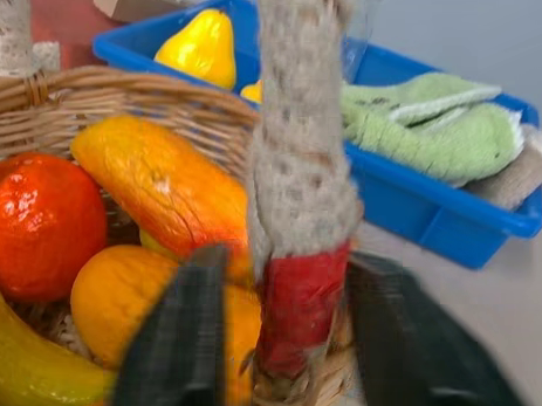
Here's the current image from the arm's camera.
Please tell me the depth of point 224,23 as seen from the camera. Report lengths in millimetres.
376 mm.

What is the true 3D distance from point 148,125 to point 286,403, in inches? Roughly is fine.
5 in.

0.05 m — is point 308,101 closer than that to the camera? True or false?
False.

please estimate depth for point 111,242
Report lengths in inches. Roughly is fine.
9 in.

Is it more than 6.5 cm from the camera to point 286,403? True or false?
True.

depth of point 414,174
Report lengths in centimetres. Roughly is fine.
31 cm.

